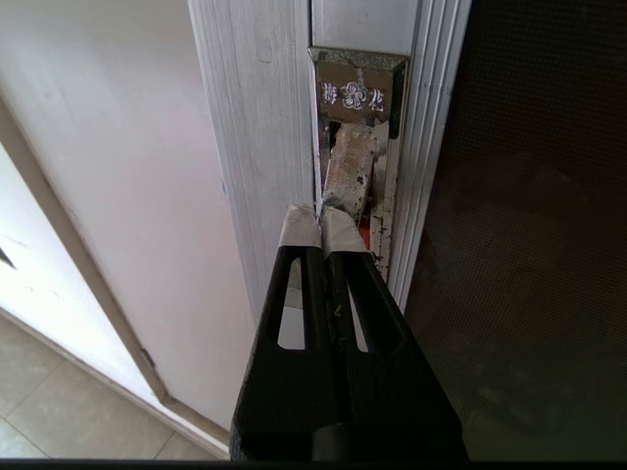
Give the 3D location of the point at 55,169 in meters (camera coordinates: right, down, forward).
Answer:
(-0.450, -0.115, 0.705)

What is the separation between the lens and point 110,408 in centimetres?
153.7

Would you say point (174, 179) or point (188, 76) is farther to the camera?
point (174, 179)

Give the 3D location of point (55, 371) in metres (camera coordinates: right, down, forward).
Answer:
(-1.050, 0.557, 1.641)

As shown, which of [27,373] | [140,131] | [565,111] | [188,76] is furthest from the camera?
[27,373]

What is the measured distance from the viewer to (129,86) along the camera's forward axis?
18.28 inches

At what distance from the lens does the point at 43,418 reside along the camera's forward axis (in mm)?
1512

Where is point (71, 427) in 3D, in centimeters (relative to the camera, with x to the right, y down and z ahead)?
(-89.3, 70.9, 148.8)

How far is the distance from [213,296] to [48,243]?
444 millimetres

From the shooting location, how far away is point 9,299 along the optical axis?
154.5 centimetres

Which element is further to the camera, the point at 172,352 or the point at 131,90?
the point at 172,352

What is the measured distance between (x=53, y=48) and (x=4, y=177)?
1.332 feet

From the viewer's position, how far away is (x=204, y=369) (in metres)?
1.00

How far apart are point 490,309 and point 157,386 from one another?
120.9 centimetres

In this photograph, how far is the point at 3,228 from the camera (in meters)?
0.99

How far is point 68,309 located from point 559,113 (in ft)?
4.21

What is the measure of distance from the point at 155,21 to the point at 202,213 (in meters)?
0.25

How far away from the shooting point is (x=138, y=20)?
39.3 centimetres

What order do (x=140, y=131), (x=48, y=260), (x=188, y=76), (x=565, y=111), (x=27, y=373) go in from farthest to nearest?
(x=27, y=373)
(x=48, y=260)
(x=140, y=131)
(x=188, y=76)
(x=565, y=111)

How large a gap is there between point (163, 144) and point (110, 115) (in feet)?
0.29

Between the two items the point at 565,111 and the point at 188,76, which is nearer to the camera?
the point at 565,111

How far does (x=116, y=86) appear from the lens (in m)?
0.47

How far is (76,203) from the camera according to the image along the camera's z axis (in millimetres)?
755
